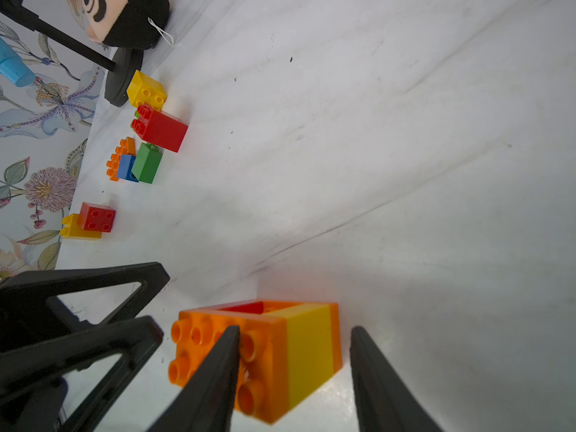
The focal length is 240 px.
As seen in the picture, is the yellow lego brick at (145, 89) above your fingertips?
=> Yes.
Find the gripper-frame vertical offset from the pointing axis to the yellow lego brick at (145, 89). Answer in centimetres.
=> Up by 7.6 centimetres.
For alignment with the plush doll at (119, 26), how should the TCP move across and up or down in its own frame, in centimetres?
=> Left by 23.6 centimetres / up by 14.5 centimetres.
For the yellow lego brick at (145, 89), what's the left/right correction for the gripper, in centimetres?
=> Left by 18.5 centimetres.
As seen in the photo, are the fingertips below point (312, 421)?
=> No.
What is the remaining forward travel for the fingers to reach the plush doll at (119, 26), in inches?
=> 12.6 inches.
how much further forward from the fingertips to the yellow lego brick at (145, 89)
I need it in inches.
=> 10.2 inches.
